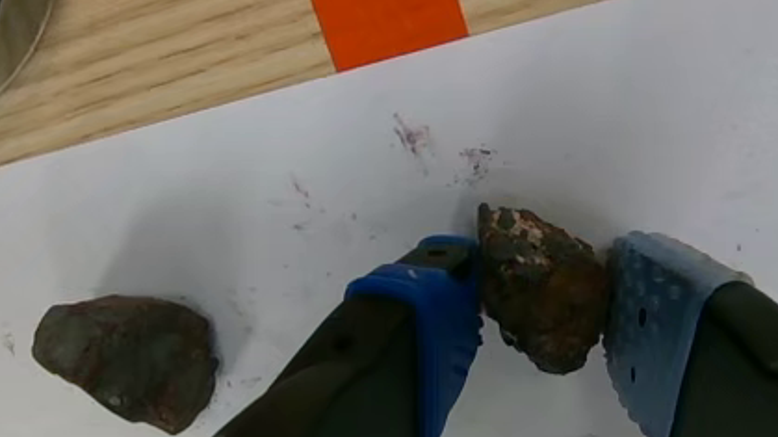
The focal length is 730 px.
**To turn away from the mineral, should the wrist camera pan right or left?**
Left

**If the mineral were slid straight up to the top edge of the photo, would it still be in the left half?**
No

